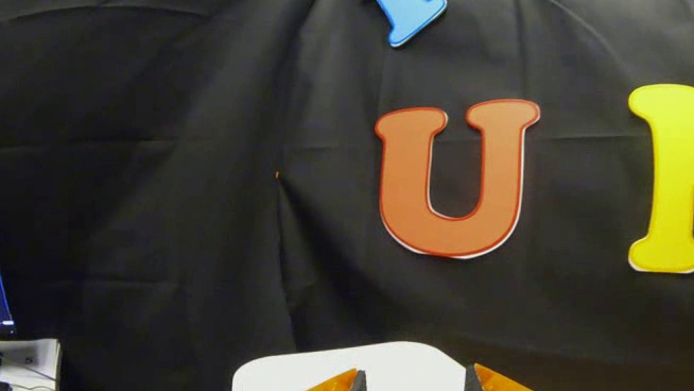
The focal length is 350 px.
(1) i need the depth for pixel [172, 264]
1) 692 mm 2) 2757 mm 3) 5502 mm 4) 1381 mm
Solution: 1
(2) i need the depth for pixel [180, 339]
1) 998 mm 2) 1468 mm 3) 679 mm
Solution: 3
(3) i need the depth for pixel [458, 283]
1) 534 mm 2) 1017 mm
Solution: 1
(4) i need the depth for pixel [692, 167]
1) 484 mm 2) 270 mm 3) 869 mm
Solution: 2
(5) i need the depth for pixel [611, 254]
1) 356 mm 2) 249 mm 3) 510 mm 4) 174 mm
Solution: 1
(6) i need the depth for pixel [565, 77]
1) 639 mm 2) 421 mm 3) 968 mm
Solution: 2
